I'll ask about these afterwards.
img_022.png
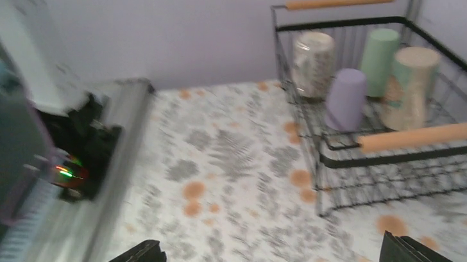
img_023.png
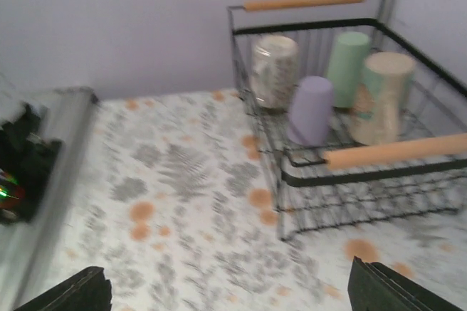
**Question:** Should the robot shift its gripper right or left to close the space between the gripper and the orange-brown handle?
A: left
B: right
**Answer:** B

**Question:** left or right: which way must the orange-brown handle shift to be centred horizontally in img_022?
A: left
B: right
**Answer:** A

